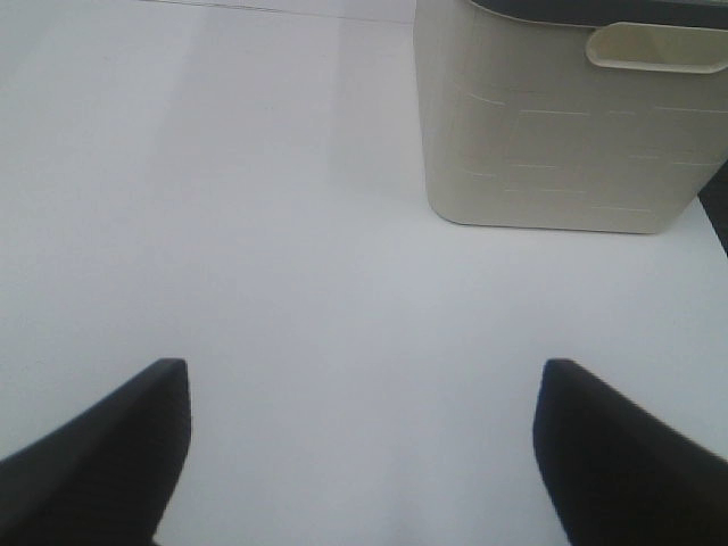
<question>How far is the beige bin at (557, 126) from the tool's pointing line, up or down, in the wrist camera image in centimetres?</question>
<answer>1.2 cm up</answer>
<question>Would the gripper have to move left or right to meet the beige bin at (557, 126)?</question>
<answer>right</answer>
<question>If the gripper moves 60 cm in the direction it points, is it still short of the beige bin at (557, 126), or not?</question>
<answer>no</answer>
